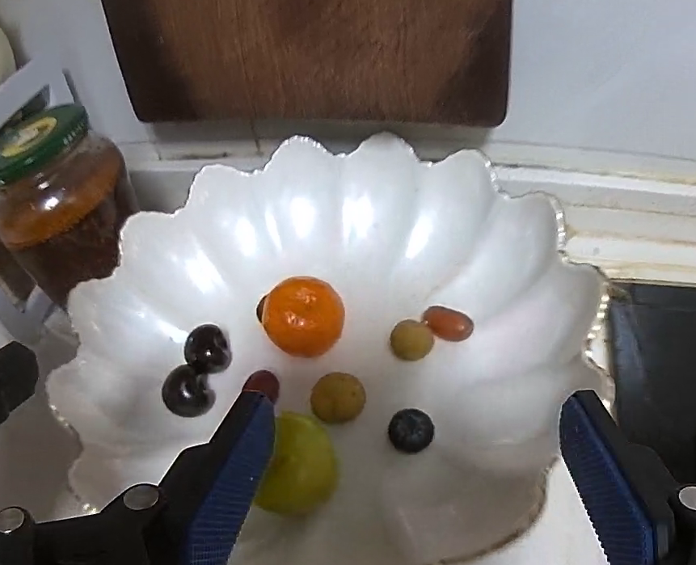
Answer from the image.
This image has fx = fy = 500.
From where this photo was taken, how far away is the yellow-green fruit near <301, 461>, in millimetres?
201 mm
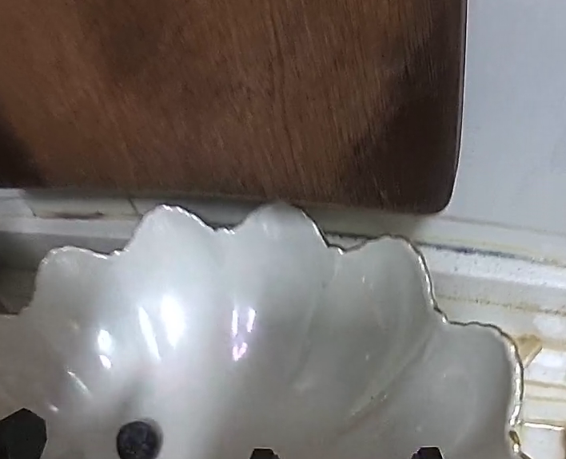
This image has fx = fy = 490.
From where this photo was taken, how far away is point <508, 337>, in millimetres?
156 mm
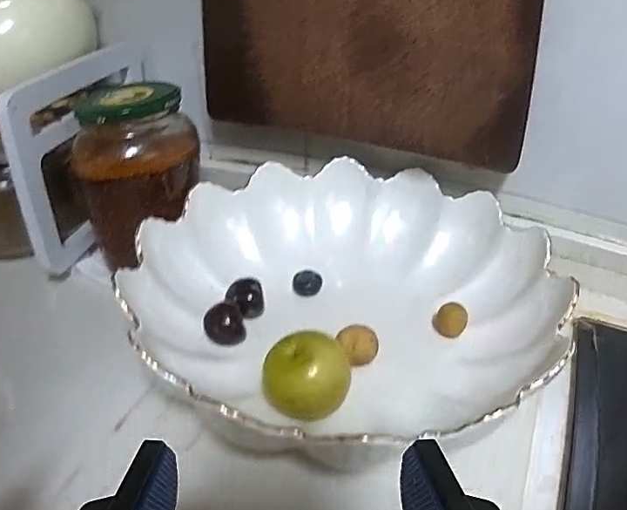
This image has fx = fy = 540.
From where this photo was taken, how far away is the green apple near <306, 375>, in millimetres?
274 mm
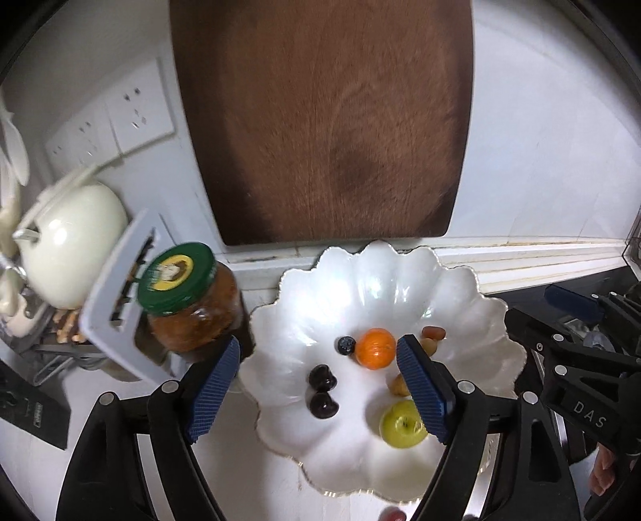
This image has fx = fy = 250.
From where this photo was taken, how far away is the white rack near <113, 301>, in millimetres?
163 mm
